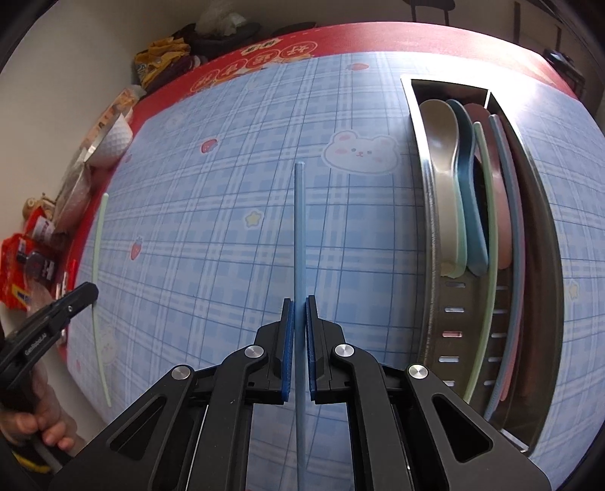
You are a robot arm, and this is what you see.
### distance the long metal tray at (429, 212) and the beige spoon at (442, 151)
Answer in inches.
It comes to 2.7 in.

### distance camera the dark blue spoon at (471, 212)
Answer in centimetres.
The depth is 11.6 cm.

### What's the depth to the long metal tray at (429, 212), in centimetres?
10.7 cm or so.

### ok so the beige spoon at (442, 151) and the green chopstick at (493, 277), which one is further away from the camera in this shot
My answer is the beige spoon.

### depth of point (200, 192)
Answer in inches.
I'd say 9.0 in.

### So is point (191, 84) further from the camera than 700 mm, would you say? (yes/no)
no

